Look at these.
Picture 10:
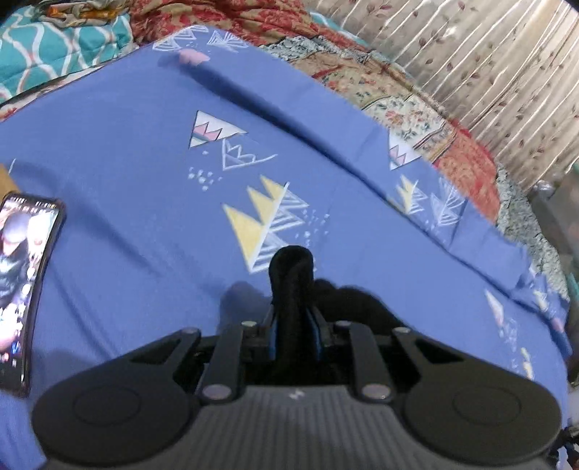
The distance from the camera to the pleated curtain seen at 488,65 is 74.5 cm.
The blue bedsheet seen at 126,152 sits 23.5 cm from the camera.
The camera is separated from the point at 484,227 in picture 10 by 48.2 cm.
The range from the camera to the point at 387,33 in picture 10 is 83.0 cm.
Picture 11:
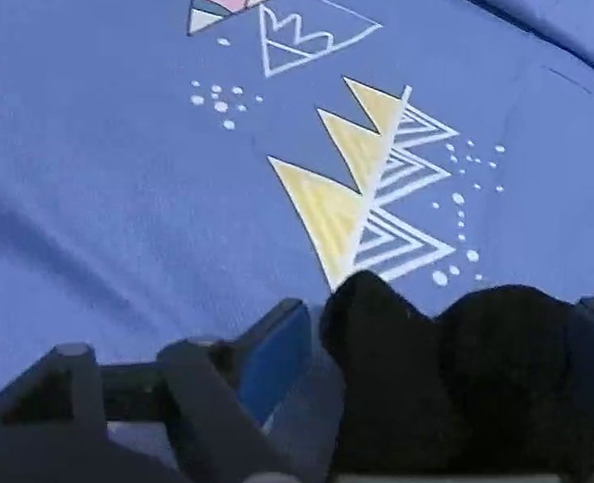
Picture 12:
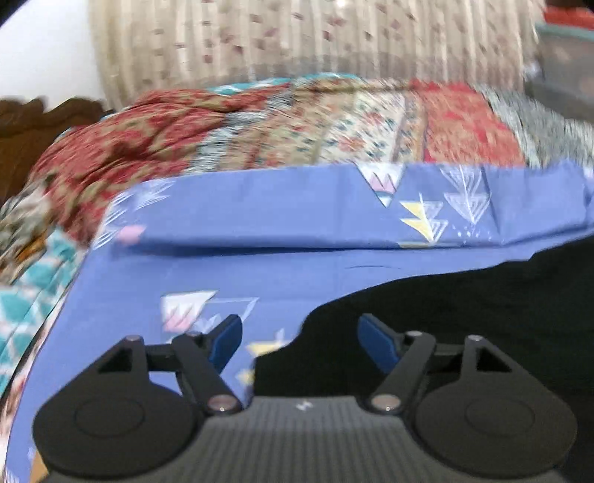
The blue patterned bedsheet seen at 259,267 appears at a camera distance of 36.6 cm.
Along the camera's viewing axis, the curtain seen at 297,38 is 83.7 cm out.
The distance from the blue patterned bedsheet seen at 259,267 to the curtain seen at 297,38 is 99.0 cm.
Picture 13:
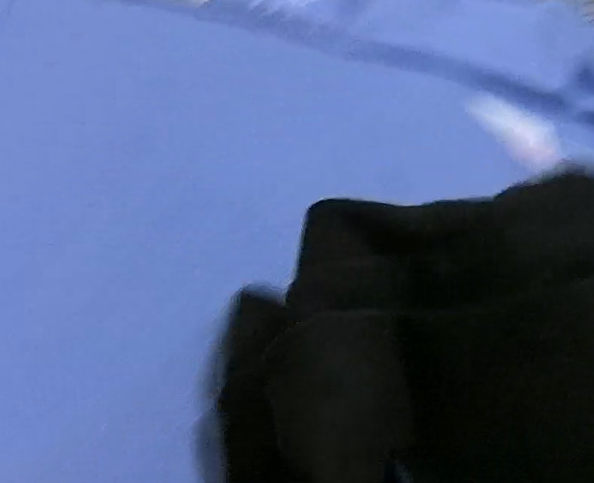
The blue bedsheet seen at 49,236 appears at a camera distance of 21.1 cm.
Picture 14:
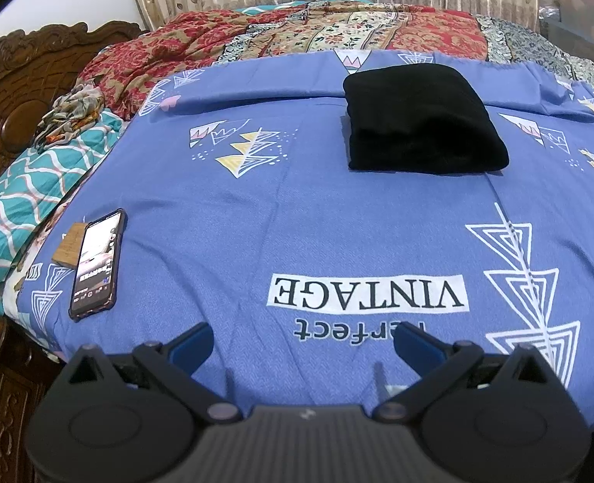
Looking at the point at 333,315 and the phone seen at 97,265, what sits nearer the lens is the point at 333,315.
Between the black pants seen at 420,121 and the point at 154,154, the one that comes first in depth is the black pants seen at 420,121.
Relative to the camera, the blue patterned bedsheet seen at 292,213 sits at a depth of 29.4 cm.
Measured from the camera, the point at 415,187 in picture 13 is 31.8 cm away.
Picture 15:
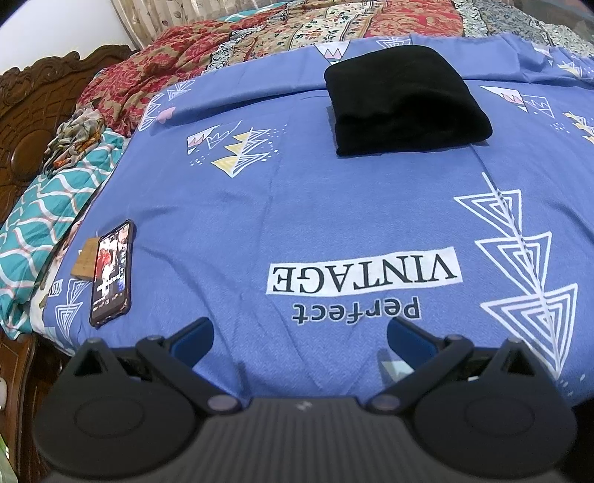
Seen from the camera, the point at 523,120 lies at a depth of 27.8 cm.
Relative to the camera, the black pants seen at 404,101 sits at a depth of 25.3 cm.
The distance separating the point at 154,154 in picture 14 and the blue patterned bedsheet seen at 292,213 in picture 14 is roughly 34.7 cm.
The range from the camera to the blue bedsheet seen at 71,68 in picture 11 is 28.6 cm.
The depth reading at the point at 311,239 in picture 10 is 28.6 cm.
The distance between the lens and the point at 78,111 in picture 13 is 26.7 cm.
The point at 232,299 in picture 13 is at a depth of 21.9 cm.
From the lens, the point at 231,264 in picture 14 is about 26.3 cm away.
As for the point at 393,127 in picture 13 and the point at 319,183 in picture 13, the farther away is the point at 393,127 in picture 13.
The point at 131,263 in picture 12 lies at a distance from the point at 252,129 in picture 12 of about 34.2 cm.
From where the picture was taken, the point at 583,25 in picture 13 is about 53.2 cm away.
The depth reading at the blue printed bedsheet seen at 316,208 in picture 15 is 27.7 cm.
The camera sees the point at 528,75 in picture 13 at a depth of 47.8 cm.
